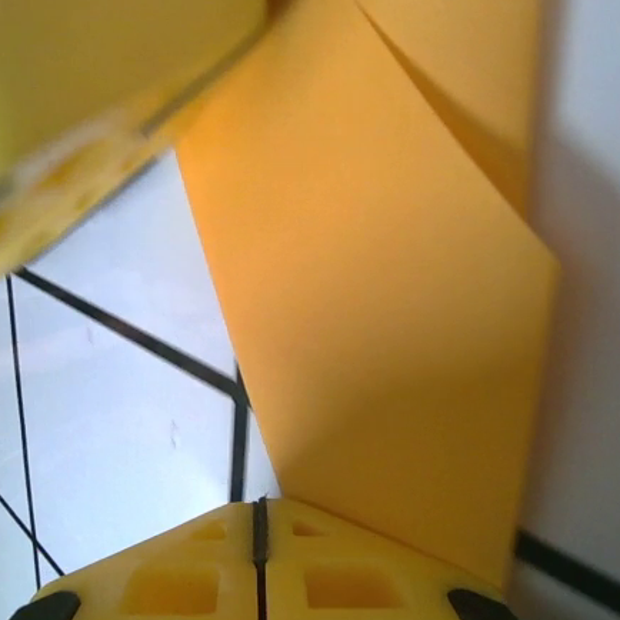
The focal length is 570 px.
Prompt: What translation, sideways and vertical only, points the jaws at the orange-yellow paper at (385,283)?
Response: Right: 1.4 cm, then up: 4.6 cm

